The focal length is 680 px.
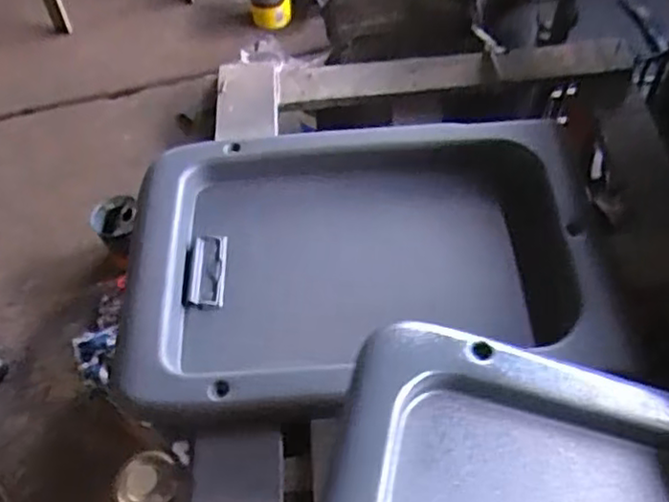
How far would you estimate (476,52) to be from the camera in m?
0.78

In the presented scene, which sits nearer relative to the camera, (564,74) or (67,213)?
(564,74)

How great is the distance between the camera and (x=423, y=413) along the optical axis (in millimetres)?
437

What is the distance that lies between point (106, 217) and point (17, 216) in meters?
0.32

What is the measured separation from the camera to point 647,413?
44.4 centimetres

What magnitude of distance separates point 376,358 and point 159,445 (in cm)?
75.1

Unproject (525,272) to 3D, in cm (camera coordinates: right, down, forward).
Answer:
(17.8, 2.0, 62.0)

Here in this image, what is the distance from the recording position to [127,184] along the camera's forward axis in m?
1.57

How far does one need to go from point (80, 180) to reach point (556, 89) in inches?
46.30

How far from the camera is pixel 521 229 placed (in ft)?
2.04

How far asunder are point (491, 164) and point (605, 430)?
0.892 ft

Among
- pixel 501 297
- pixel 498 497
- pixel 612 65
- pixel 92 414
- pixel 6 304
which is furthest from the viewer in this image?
pixel 6 304

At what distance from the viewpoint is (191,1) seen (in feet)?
6.10

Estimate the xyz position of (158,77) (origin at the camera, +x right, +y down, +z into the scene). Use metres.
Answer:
(-0.470, -0.464, 1.883)

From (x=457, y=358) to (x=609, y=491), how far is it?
0.14 meters

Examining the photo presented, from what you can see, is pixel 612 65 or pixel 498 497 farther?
pixel 612 65

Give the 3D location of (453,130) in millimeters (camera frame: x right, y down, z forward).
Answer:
(118, -119, 668)

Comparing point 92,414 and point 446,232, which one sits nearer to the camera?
point 446,232

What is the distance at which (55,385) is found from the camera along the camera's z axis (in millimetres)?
1268

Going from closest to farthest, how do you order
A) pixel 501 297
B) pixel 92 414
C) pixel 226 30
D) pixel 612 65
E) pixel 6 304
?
pixel 501 297
pixel 612 65
pixel 92 414
pixel 6 304
pixel 226 30

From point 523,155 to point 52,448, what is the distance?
99.8 cm

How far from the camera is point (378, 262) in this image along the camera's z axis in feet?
2.17

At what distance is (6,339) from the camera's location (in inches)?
52.86
